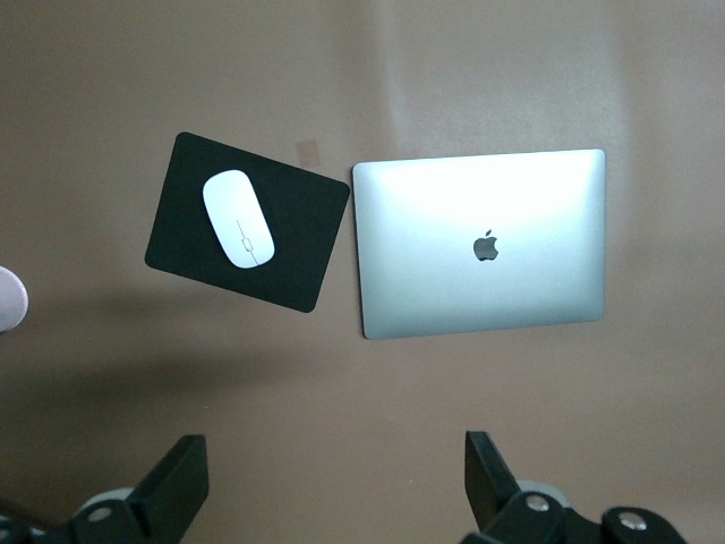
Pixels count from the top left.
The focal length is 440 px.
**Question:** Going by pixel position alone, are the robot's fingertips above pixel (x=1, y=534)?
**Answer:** Yes.

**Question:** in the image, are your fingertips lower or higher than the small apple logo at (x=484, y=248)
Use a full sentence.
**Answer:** In the image, the fingertips appear lower than the small apple logo at (x=484, y=248).

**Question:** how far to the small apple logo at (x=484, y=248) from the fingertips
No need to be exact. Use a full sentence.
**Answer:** The small apple logo at (x=484, y=248) is located 40 centimetres from the end effector's fingertips.

